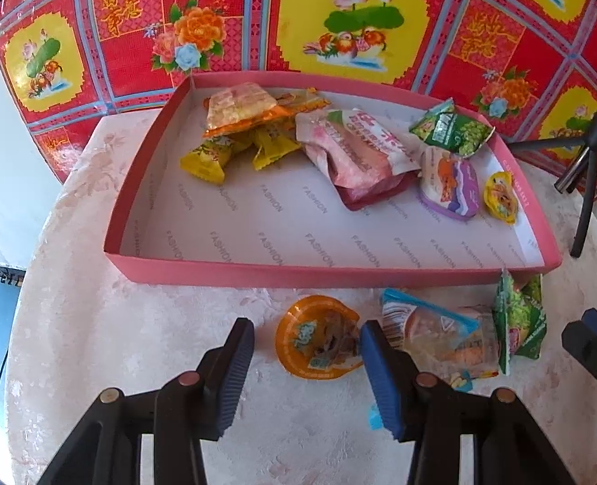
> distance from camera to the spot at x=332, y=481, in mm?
Looks like 90 millimetres.
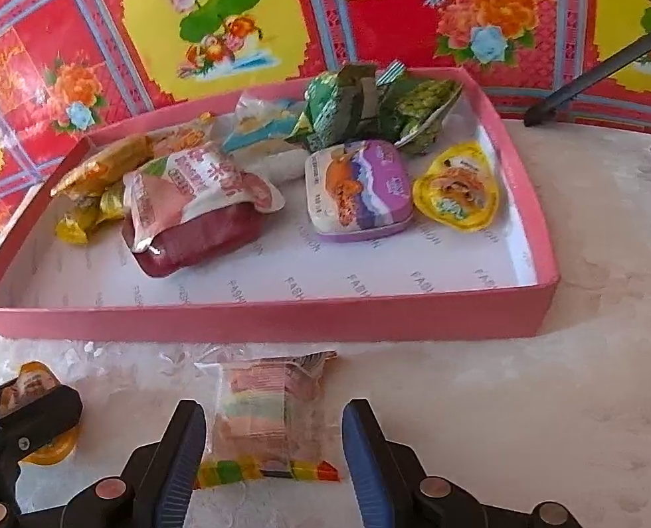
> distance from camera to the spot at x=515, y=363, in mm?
Looks like 132 millimetres.
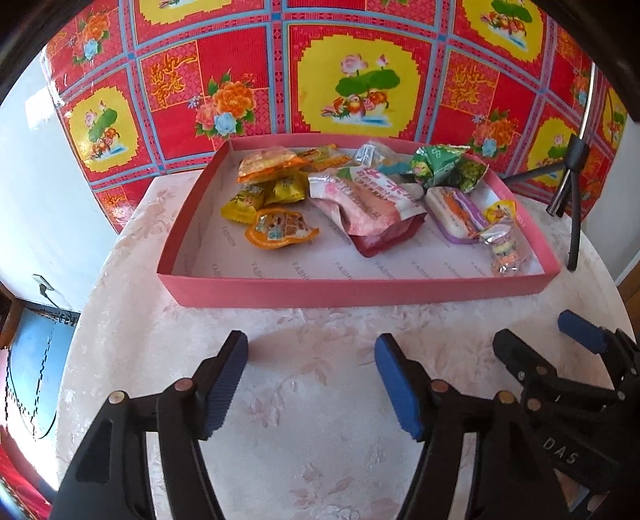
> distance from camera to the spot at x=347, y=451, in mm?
Looks like 90 millimetres.
